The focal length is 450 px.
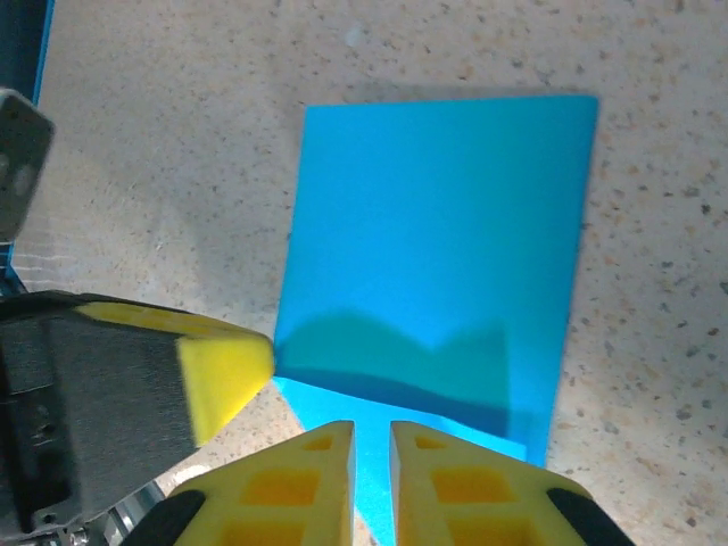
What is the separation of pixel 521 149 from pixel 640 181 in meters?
0.04

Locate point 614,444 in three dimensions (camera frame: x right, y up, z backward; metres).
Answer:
(0.071, -0.048, -0.126)

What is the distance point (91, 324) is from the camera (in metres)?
0.12

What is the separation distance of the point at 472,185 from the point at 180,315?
11.5 cm

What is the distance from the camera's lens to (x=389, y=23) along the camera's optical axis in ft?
0.60

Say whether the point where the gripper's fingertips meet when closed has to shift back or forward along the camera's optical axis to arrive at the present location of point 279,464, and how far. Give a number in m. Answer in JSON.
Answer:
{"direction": "back", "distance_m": 0.021}

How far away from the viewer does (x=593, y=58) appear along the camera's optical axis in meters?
0.13

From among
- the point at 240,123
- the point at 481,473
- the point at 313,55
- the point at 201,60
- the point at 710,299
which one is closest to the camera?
the point at 481,473

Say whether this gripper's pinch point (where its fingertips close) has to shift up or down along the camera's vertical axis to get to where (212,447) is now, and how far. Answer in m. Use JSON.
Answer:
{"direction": "down", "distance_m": 0.061}

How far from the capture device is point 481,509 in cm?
6.0

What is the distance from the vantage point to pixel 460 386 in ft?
0.48

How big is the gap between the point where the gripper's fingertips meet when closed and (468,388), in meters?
0.06

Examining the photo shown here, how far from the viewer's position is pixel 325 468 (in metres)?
0.07

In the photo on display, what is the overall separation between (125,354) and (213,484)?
0.07m

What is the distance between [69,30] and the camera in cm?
43.3

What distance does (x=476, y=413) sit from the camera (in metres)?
0.14

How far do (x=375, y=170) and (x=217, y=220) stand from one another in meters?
0.13

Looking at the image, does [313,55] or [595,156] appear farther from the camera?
[313,55]

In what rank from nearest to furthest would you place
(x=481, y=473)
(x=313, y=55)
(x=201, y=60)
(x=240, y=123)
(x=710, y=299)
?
(x=481, y=473) → (x=710, y=299) → (x=313, y=55) → (x=240, y=123) → (x=201, y=60)

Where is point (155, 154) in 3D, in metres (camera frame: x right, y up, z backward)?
(-0.147, 0.086, -0.308)

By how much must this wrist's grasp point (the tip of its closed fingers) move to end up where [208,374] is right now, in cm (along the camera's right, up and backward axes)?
(-4.9, 0.5, -4.2)

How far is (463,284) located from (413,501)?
9.3 cm

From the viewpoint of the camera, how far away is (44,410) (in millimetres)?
120

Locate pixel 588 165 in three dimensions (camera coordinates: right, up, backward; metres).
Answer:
(0.067, 0.034, -0.134)

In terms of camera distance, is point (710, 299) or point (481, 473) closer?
point (481, 473)

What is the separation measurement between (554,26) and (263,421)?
0.676 feet

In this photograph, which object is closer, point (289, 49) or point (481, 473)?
point (481, 473)
